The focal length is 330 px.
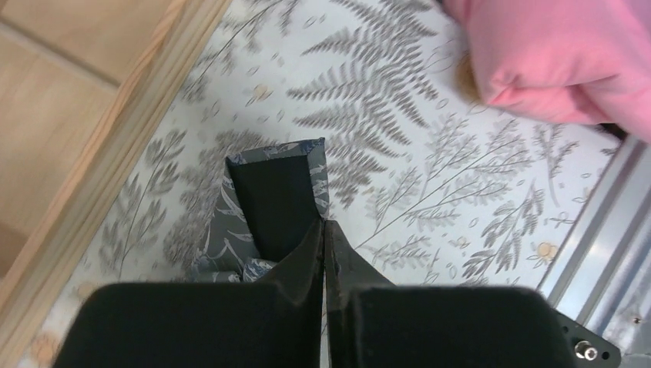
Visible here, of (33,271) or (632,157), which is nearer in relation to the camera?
(33,271)

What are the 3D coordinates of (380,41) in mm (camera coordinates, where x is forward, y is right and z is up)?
(234, 38, 101)

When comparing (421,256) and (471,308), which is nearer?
(471,308)

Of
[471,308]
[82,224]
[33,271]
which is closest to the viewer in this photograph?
[471,308]

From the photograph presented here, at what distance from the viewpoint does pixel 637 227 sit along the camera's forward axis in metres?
0.254

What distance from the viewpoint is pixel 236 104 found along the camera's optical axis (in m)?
0.225

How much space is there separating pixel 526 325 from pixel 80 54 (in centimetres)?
26.6

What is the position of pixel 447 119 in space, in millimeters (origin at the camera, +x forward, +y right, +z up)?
(240, 88, 46)

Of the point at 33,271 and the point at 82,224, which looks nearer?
the point at 33,271

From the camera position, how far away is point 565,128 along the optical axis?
0.250 m

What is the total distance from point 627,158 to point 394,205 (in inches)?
7.38

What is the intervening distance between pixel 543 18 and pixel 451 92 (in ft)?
0.222

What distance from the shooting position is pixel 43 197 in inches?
8.22

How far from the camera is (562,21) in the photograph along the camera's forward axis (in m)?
0.187

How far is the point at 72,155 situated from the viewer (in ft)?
0.690

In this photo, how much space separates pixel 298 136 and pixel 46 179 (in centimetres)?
16.1

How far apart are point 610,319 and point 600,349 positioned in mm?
25

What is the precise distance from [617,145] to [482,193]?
11.7 centimetres

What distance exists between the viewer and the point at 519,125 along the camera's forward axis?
0.807 feet

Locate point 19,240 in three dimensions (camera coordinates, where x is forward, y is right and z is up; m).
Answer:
(0.207, -0.191, -0.035)

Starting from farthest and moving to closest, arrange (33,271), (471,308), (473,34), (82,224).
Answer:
(473,34) > (82,224) > (33,271) > (471,308)

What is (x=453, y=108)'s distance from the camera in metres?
0.240

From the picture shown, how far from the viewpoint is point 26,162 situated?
8.18 inches
